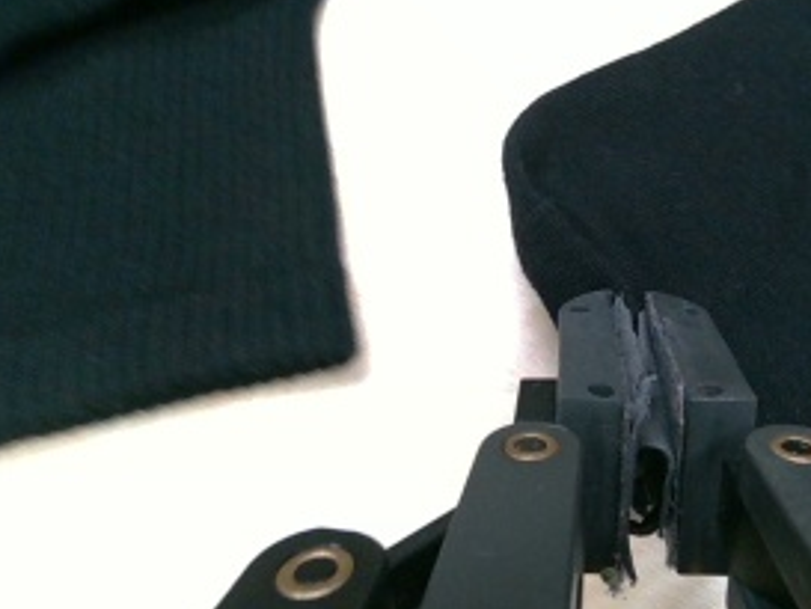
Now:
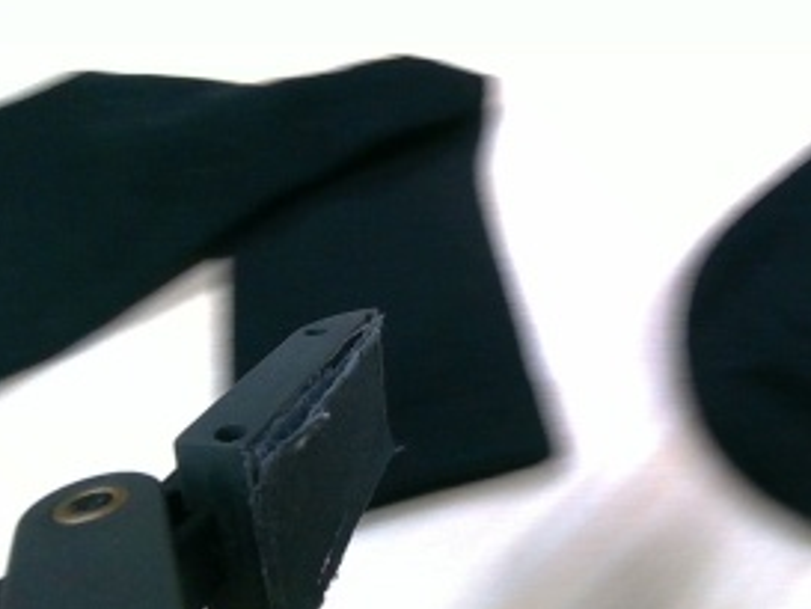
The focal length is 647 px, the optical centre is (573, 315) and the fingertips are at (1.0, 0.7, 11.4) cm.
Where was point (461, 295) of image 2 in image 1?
[264, 167]
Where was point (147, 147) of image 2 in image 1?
out of view
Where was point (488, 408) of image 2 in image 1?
[275, 300]
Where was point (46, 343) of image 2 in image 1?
out of view
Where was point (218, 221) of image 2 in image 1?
out of view
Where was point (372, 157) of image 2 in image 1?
out of view
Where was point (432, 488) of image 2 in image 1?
[203, 391]
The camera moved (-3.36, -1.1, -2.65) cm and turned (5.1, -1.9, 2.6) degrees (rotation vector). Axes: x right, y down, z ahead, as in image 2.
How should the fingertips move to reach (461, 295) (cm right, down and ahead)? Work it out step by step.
Same point in image 1: (264, 167)
Lens distortion: small
With the camera's turn undone = (264, 167) rotated by (-5.1, 1.9, -2.6) degrees = (289, 241)
Disparity in x = 289 − 461 = -172 px
Pixels from centre = 289 − 573 = -284 px
Depth = (focal length × move right − pixels from centre × move ahead) / disparity = (647 × (-3.36) − (-284) × (-2.65)) / (-172) = (-2173.92 − 752.6) / (-172) = -2926.52 / (-172) = 17.0 cm
Right of the camera = (x − centre x) × depth / focal length = (461 − 573) × 17.0 / 647 = -2.9 cm
Down from the camera = (y − centre y) × depth / focal length = (295 − 315) × 17.0 / 647 = -0.5 cm
Offset = (right, down, depth) − fingertips = (-2.9, -0.5, 17.0) − (1.0, 0.7, 11.4) = (-3.9, -1.2, 5.6) cm
Would the fingertips close on that exact spot? no
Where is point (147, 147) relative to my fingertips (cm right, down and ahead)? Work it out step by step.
Same point in image 1: out of view, so can't triangulate
Depth by eye ≈ 18.5 cm
Right of the camera ≈ -12.3 cm
Down from the camera ≈ -4.9 cm
Offset = (right, down, depth) − fingertips = (-12.3, -4.9, 18.5) − (1.0, 0.7, 11.4) = (-13.3, -5.6, 7.1) cm
Would the fingertips close on that exact spot? no
